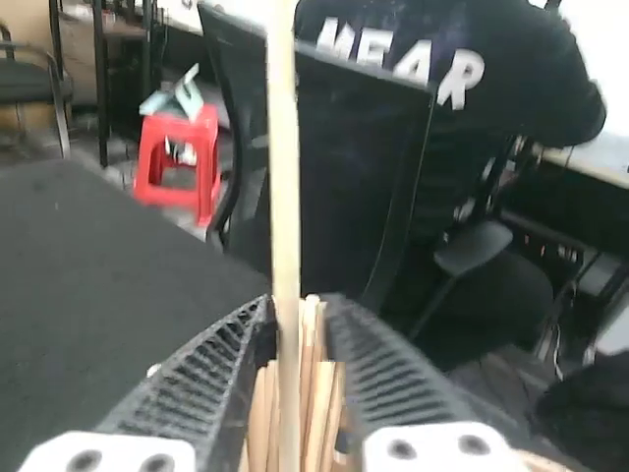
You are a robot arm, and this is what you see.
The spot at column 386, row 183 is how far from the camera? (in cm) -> Approx. 59.9 cm
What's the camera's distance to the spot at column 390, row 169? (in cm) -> Approx. 58.4 cm
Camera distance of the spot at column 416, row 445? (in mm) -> Approx. 75 mm
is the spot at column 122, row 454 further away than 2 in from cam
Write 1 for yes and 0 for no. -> 1
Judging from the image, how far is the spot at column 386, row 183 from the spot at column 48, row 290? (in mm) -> Approx. 408 mm
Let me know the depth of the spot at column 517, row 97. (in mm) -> Approx. 539 mm
